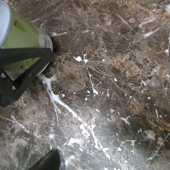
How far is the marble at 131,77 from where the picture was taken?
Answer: 0.155m
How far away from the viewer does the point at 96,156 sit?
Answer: 0.164m
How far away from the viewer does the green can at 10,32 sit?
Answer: 0.165m
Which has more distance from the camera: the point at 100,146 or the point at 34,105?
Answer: The point at 34,105
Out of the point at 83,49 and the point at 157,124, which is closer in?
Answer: The point at 157,124
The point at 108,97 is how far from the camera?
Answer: 0.167m
